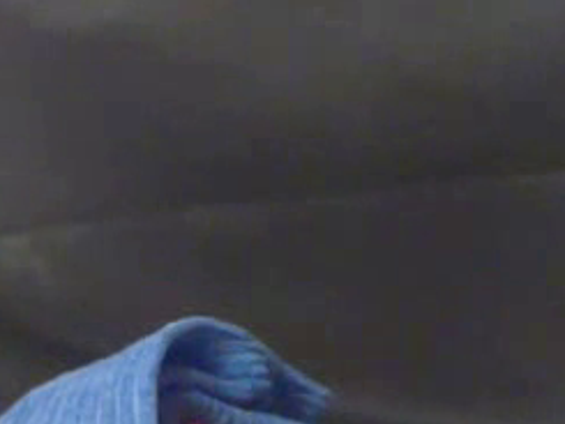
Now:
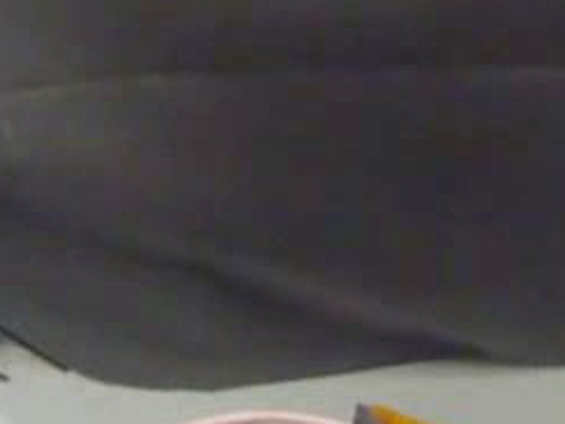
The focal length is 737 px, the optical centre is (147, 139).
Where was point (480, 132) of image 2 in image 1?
[528, 237]
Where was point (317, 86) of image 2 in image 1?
[364, 206]
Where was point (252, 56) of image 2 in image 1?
[297, 181]
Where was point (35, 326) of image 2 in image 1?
out of view
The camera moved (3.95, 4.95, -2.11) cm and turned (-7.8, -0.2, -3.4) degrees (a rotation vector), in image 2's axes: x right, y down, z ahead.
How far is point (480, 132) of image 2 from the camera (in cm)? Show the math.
Same point in image 1: (528, 237)
Lens distortion: too large to triangulate
Estimated depth ≈ 66.9 cm
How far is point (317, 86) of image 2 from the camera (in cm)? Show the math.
Same point in image 1: (364, 206)
Lens distortion: too large to triangulate
Estimated depth ≈ 67.7 cm
